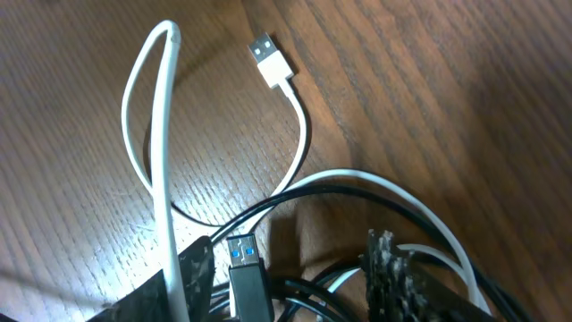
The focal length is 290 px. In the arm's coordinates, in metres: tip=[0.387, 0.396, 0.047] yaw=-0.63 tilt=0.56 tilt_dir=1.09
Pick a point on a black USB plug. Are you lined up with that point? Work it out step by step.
Black USB plug: pixel (247, 271)
Where the gripper would land: (292, 241)
Error right in the picture ≈ -0.017 m
Error up in the picture ≈ -0.009 m
Picture right, in the arm's axes = (cos(yaw), sin(yaw)) = (cos(-0.63), sin(-0.63)) = (0.808, -0.589)
Picture up, in the arm's axes = (-sin(yaw), cos(yaw)) = (0.589, 0.808)
Move = error right * picture right + error up * picture up = -0.017 * (0.808, -0.589) + (-0.009) * (0.589, 0.808) = (-0.019, 0.003) m
Goal = tip + move = (0.387, 0.396) + (-0.019, 0.003) = (0.368, 0.399) m
Length of the move = sqrt((-0.019)^2 + 0.003^2) = 0.019 m
Lined up (within 0.02 m)? 0.019 < 0.02, so yes
